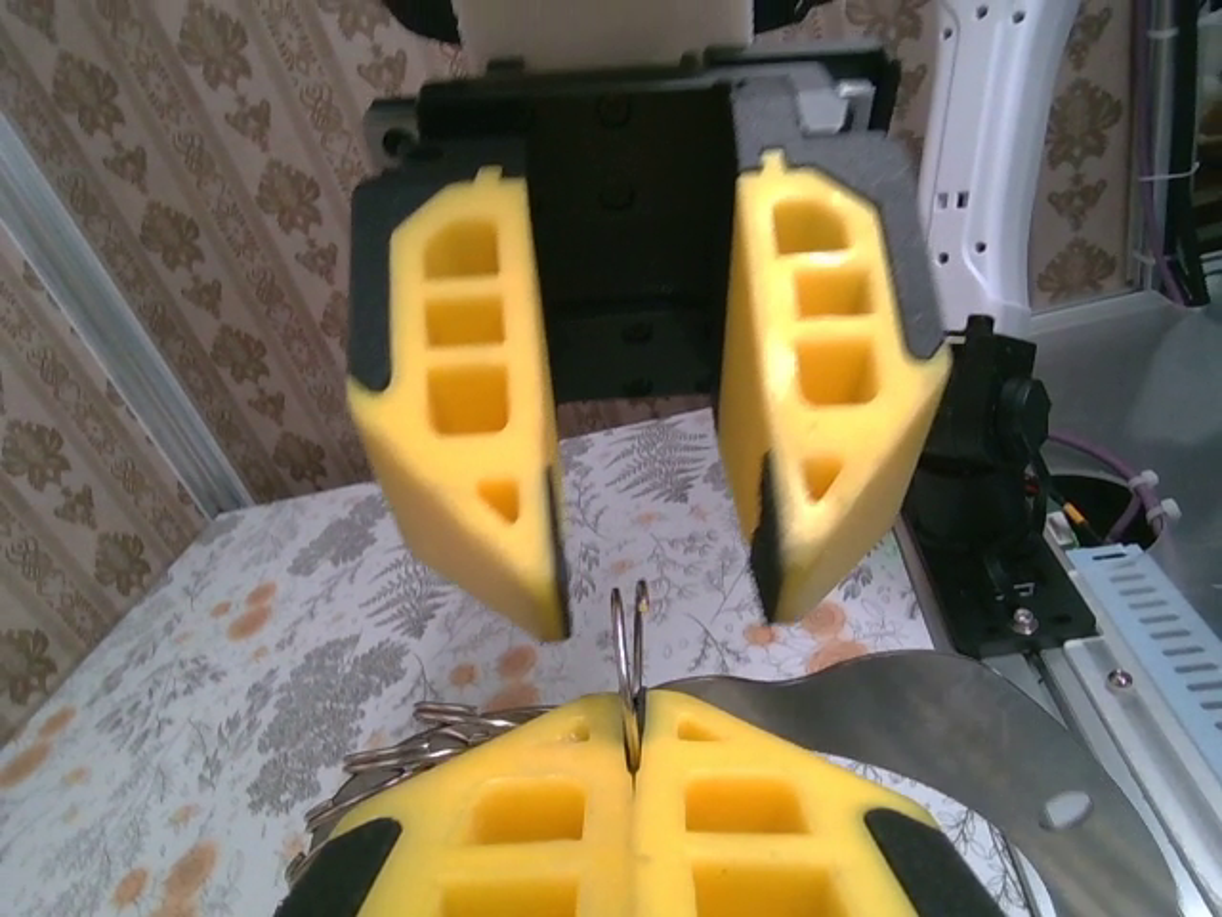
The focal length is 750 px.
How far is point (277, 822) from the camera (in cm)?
44.2
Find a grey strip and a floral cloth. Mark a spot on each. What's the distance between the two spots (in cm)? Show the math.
Grey strip: pixel (48, 237), depth ≈ 74.0 cm
Floral cloth: pixel (159, 788), depth ≈ 49.6 cm
Gap across the image ≈ 51.6 cm
Depth gap = 74.0 - 49.6 = 24.4 cm
Straight-line distance = √(gap across the image² + depth gap²) = √(51.6² + 24.4²) = 57.1 cm
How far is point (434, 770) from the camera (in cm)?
7.3
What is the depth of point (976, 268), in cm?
37.7
